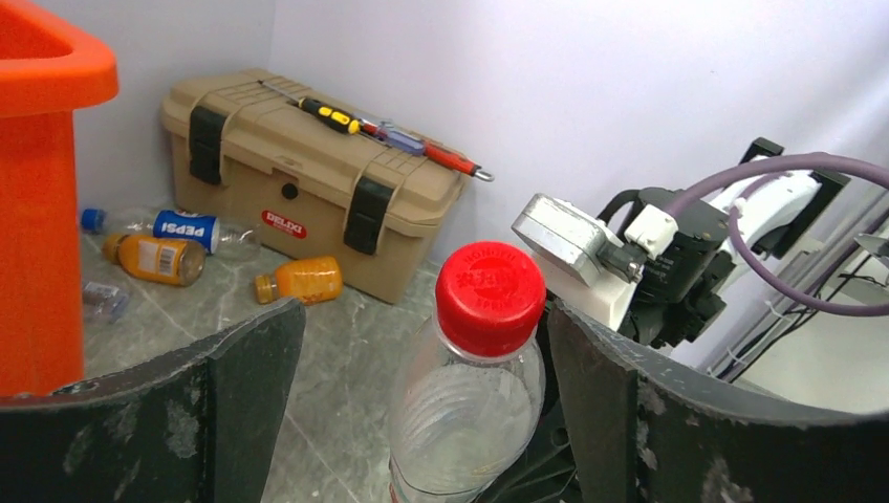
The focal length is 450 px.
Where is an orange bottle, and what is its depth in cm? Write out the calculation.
Position in the image: (306, 280)
Edge pixels: (255, 288), (341, 277)
Apparent size = sqrt((341 - 255)^2 + (288 - 277)^2) = 87 px
Physical size ≈ 11.9 cm
Depth = focal length * physical size / apparent size = 450 * 11.9 / 87 = 61.6 cm
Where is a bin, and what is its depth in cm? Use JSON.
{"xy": [57, 63], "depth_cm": 20.8}
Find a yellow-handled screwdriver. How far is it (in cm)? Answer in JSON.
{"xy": [338, 119], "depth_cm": 66.0}
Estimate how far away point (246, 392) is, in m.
0.11
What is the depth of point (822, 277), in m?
0.69
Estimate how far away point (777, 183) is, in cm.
42.1
